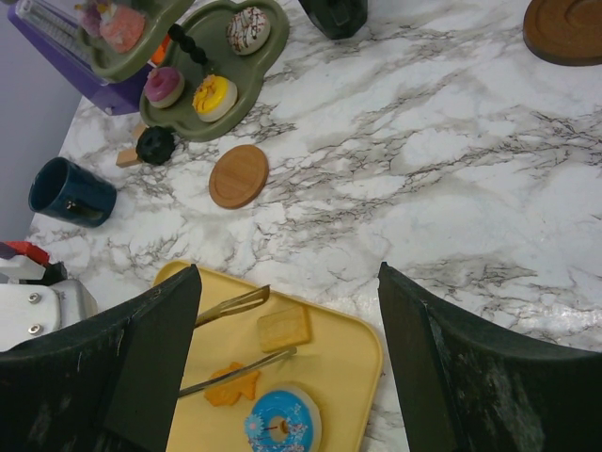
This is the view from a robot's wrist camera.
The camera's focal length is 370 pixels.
Query: Depth of the spot at pixel (401, 331) from the viewer? A rough figure will do.
Result: From where the picture was taken, the spot at pixel (401, 331) is about 12 cm away.
Query: Say how much deeper the spot at pixel (336, 171) sits than the spot at pixel (541, 212). A rough figure will do.
Result: The offset in depth of the spot at pixel (336, 171) relative to the spot at pixel (541, 212) is 11 cm.
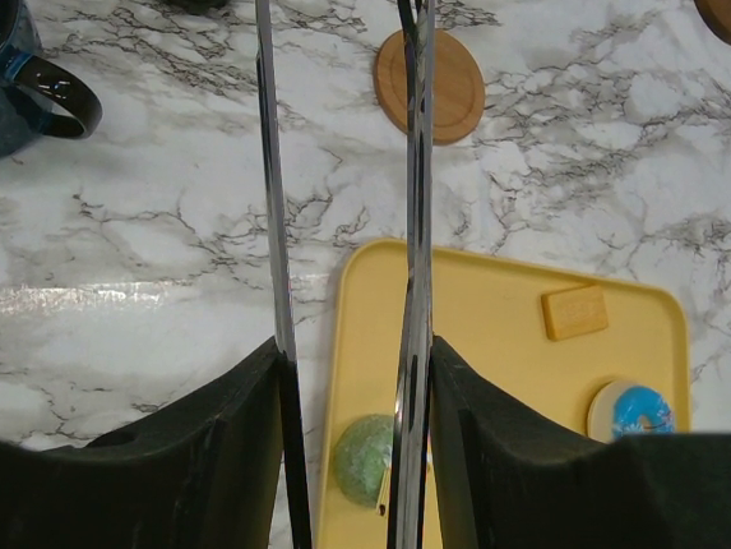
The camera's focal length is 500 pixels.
Query: Depth of the spot at pixel (625, 151) from the viewer? A rough figure will do.
Result: From where the picture was taken, the spot at pixel (625, 151) is about 44 cm away.
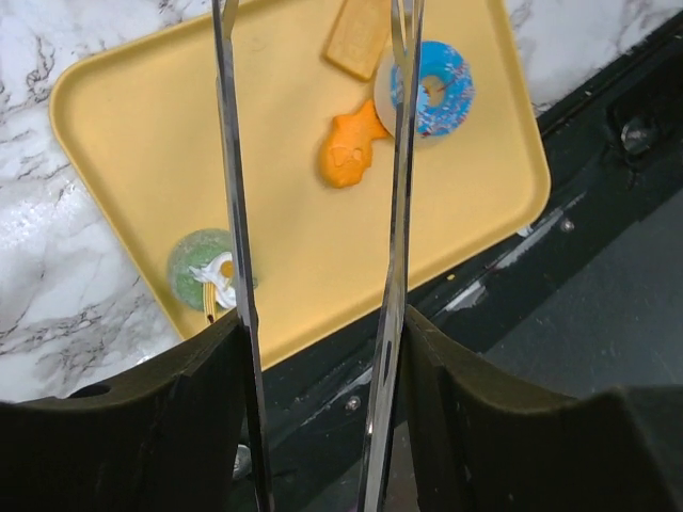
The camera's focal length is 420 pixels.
Query: Depth of the spot at pixel (473, 123) from the viewer? A rough figure will do.
Result: From where the picture was taken, the spot at pixel (473, 123) is about 32 cm away.
